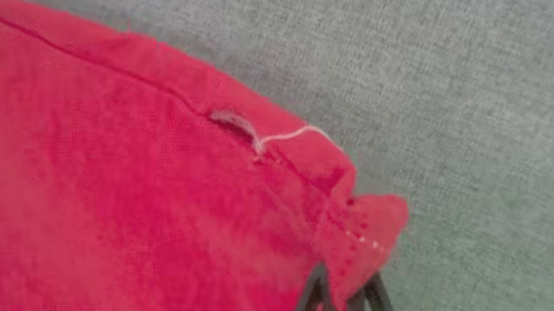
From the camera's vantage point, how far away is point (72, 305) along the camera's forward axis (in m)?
0.137

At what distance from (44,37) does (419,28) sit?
0.373ft

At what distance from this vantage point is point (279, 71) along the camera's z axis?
143mm

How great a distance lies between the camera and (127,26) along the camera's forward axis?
0.507 feet

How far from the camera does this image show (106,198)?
0.454 ft

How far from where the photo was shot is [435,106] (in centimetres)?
13.4

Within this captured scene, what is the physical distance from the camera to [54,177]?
0.467 feet

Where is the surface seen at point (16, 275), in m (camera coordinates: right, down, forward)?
(-0.077, 0.036, 0.141)

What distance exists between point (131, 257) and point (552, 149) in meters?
0.129

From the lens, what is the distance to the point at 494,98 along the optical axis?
0.131 m

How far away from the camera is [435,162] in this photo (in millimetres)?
131

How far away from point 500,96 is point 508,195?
0.099ft

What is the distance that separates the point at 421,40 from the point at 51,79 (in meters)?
0.112

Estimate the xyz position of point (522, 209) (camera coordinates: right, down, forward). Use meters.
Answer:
(0.073, 0.016, 0.125)

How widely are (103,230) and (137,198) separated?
1.4 cm

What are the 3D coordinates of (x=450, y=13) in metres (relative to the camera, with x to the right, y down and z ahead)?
(0.054, -0.044, 0.138)

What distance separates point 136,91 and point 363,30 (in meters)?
0.070

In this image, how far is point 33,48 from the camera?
0.484 feet
